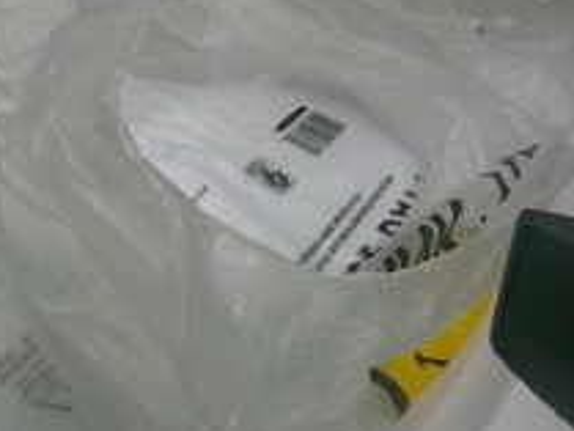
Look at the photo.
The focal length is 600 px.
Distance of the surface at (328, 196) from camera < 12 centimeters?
no
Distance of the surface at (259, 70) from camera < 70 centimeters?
yes
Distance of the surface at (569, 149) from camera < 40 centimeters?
yes
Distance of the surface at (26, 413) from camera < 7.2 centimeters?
no
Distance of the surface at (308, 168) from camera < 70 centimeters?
yes
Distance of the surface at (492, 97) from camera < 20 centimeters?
no
